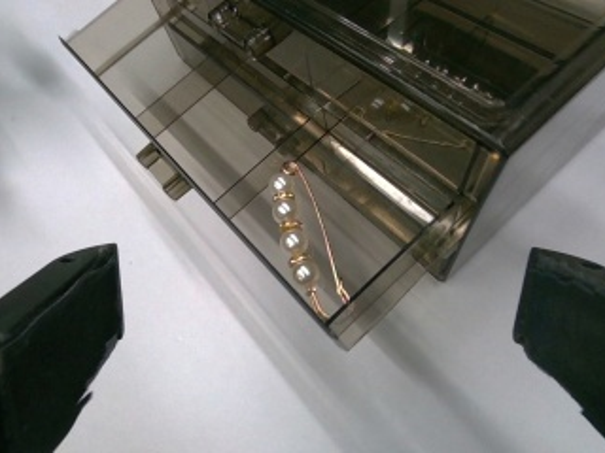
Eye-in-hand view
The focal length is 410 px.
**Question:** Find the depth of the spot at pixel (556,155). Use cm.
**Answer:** 16.9 cm

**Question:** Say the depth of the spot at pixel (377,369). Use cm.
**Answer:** 18.5 cm

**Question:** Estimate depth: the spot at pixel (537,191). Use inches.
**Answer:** 8.1 in

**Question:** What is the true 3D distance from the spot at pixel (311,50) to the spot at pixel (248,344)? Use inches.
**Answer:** 5.3 in

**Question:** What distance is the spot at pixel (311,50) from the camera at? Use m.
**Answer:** 0.147 m

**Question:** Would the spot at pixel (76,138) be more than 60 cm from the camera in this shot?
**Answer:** no

